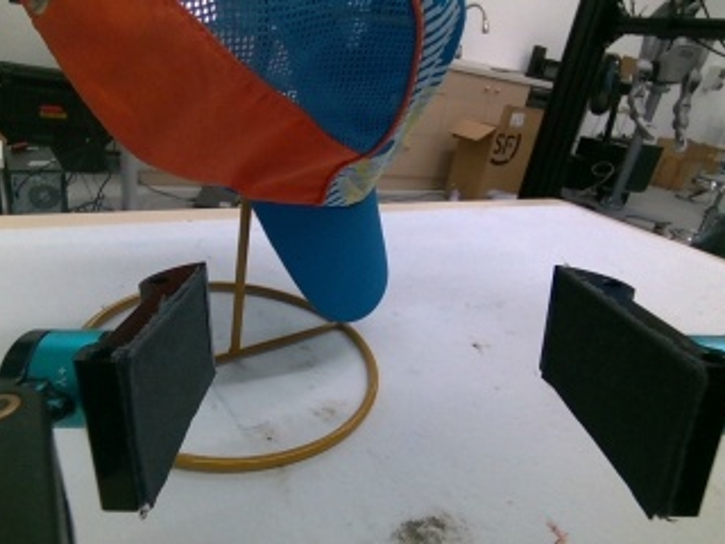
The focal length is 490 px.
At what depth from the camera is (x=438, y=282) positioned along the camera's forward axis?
16.45 inches

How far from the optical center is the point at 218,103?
141 mm

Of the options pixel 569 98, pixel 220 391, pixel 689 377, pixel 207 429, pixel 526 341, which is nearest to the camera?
pixel 689 377

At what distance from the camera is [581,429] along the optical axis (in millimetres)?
269

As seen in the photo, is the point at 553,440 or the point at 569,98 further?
the point at 569,98

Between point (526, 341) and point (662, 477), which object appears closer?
point (662, 477)

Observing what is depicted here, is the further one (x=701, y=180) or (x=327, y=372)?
(x=701, y=180)

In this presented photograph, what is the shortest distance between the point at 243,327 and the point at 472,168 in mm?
3104

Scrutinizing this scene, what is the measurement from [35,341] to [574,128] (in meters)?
1.893

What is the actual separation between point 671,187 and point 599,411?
489.2cm

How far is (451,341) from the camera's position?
0.332 meters

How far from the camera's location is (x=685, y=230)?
3377 millimetres

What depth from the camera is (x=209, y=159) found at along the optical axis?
0.154 m

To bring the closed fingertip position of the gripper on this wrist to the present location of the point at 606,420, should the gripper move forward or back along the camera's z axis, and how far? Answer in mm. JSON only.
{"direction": "back", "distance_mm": 26}

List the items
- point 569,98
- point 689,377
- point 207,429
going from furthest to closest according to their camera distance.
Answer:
point 569,98 > point 207,429 > point 689,377

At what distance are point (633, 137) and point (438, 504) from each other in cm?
401.2

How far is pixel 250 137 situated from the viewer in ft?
0.513

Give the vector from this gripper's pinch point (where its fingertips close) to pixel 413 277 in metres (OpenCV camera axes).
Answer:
(0.039, -0.003, 0.301)

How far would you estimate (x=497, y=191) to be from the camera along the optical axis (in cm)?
327.8

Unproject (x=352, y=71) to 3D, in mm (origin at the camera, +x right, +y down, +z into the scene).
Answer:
(-4, -66, 162)

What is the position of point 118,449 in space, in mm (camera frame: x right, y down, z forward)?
(-34, 25, 66)

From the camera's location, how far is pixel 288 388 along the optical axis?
25.3 cm

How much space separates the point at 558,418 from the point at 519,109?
10.467 ft

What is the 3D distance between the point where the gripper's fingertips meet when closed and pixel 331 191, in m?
0.102

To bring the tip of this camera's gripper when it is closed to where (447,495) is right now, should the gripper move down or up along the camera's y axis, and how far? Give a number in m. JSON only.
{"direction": "down", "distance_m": 0.087}

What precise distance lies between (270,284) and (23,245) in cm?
18.0

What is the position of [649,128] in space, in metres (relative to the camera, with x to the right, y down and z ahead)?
(1.991, -1.005, 3.543)
